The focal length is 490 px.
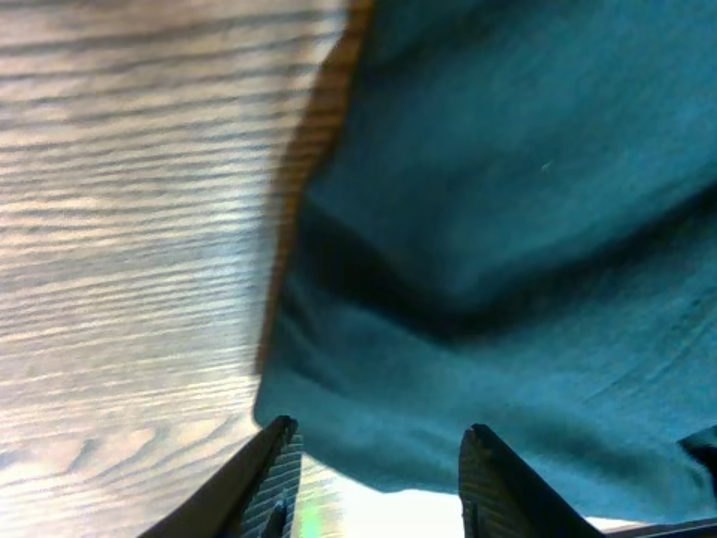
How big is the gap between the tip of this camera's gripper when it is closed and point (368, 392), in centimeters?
9.8

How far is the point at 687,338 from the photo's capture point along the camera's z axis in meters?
0.18

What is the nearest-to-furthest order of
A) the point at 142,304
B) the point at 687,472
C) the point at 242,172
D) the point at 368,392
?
the point at 242,172, the point at 142,304, the point at 368,392, the point at 687,472

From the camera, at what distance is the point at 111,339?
178 mm

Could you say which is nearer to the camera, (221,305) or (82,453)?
(221,305)

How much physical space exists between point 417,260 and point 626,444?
15.8 centimetres

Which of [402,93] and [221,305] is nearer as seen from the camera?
[402,93]

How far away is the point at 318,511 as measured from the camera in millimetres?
274

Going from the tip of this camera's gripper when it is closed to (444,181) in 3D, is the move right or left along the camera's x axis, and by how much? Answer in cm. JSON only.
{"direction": "right", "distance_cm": 2.1}

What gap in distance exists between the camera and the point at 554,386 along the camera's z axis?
196 millimetres

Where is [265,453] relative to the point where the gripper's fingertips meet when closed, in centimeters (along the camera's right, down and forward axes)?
(-1.9, -0.5, -1.9)

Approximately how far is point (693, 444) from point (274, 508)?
0.25m

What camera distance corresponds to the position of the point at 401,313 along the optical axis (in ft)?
0.56

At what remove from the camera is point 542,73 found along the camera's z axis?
123 millimetres

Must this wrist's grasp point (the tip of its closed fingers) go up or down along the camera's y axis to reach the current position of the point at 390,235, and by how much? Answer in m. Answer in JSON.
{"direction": "up", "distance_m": 0.045}

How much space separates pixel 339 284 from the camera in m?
0.17

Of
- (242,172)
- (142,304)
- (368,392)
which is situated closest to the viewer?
(242,172)

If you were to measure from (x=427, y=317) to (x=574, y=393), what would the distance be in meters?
0.08

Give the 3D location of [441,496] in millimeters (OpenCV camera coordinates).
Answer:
(48, 131, 276)

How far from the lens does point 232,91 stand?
0.414ft

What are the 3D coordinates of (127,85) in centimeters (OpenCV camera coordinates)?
(-5.7, -4.6, 12.4)

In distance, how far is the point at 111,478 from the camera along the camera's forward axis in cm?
23.4

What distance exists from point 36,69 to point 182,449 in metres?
0.17

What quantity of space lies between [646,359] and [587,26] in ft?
0.43

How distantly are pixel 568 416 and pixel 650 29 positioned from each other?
15.9cm

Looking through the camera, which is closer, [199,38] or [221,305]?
[199,38]

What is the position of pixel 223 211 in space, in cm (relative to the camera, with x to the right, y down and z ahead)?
(-4.0, -1.7, 14.8)
